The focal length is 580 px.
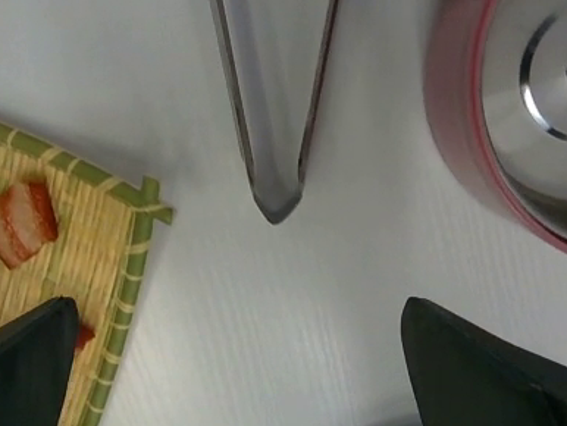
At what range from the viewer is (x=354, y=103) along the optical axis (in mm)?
263

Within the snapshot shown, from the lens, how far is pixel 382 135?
26.6 cm

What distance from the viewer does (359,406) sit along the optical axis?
29.5 centimetres

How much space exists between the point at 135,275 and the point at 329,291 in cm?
9.3

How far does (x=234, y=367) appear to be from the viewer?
29.0cm

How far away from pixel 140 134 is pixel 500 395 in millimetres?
209

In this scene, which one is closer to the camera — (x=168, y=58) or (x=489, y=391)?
(x=489, y=391)

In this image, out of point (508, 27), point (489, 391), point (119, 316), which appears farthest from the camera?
point (119, 316)

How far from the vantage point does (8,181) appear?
0.263 metres

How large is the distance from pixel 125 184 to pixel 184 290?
64 millimetres

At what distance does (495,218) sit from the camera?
0.903 feet

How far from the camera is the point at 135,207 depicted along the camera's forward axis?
0.816ft

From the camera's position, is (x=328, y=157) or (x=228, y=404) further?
(x=228, y=404)

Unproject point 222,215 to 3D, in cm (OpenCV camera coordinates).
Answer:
(-2.9, 0.1, 27.4)

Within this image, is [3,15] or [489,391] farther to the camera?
[3,15]

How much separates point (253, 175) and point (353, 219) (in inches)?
2.02

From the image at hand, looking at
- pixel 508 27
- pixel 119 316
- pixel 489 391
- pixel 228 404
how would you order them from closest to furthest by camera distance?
pixel 489 391 < pixel 508 27 < pixel 119 316 < pixel 228 404

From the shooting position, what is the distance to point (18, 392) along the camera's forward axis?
0.108 metres

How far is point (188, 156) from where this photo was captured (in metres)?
0.268

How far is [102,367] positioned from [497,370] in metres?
0.227

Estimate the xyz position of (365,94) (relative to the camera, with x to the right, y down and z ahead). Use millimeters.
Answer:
(36, -53, 262)

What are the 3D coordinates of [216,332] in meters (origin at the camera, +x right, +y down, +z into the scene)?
(-0.034, 0.060, 0.286)

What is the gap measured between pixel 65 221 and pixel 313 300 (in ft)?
0.410
